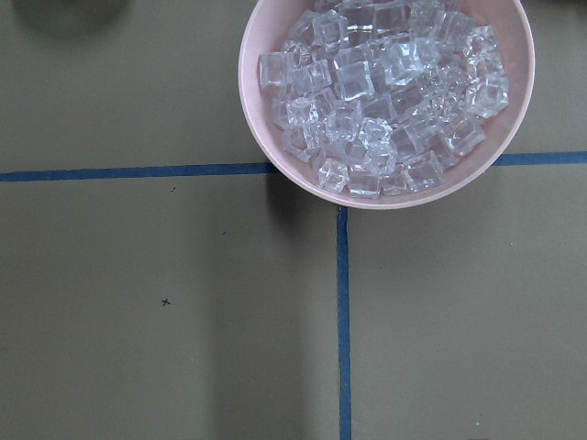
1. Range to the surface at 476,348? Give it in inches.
It's roughly 14.5 inches from the lens.
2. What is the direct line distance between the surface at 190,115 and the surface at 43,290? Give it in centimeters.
Roughly 22.6 centimeters.
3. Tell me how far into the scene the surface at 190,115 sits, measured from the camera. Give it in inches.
Looks like 16.2 inches.
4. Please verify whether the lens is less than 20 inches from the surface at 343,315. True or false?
True
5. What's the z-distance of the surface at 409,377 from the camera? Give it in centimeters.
It's about 37.4 centimeters away.
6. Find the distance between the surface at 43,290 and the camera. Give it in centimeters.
The surface at 43,290 sits about 41.8 centimeters away.
